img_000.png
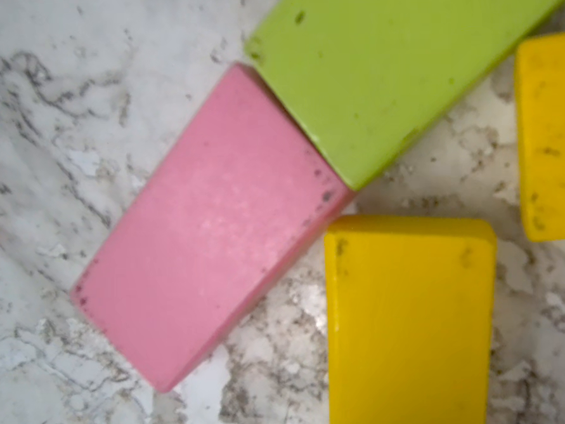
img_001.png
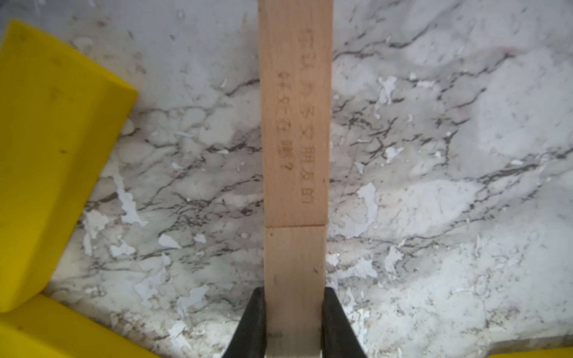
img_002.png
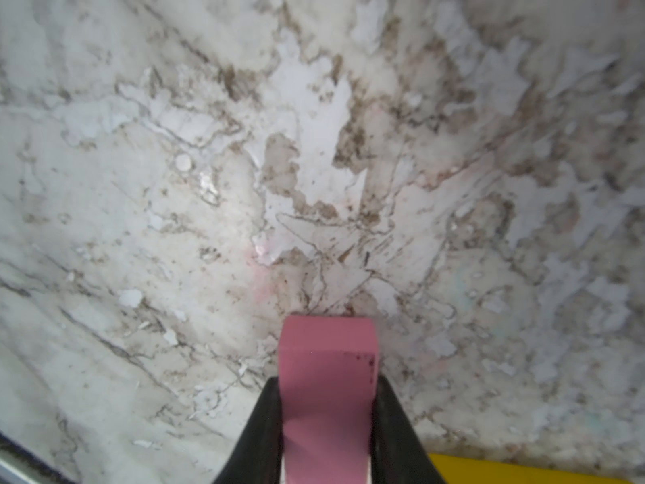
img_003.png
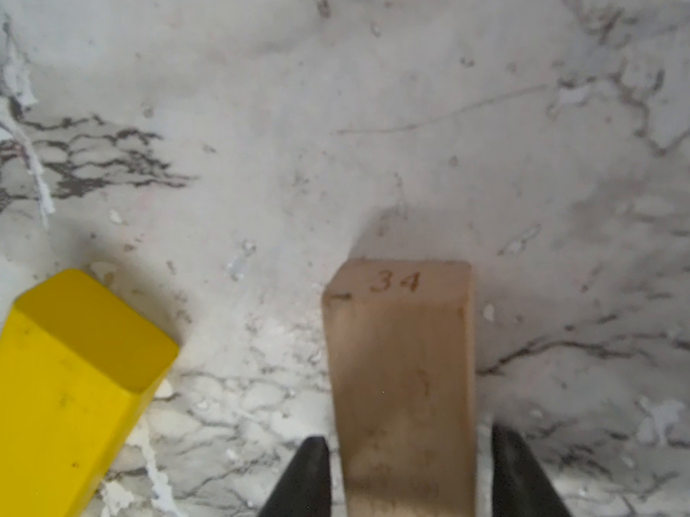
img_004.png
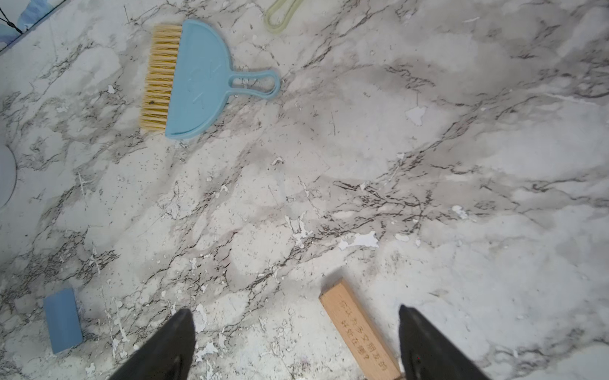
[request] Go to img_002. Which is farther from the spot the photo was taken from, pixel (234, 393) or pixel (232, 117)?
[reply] pixel (234, 393)
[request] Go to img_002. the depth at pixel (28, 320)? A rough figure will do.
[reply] 97 mm
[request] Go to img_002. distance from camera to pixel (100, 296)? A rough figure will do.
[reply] 93 mm
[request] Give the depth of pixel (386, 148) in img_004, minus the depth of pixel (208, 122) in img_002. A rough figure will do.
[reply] 145 mm
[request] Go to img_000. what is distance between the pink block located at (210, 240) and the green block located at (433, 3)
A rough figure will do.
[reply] 55 mm
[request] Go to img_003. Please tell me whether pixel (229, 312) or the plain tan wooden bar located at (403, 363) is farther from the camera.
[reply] pixel (229, 312)
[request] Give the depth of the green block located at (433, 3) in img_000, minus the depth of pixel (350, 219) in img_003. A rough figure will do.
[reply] -24 mm
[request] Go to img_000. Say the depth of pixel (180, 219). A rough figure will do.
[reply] 90 mm
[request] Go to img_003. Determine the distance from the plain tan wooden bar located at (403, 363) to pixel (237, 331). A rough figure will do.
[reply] 43 mm
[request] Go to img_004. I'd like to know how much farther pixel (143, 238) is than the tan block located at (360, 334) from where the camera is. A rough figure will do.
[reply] 62 mm
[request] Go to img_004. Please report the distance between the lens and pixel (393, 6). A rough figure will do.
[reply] 222 mm
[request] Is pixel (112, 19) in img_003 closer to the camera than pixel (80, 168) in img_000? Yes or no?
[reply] yes
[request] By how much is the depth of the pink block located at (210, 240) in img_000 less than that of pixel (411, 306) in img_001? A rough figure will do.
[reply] 22 mm
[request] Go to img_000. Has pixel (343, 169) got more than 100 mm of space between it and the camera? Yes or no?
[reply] no
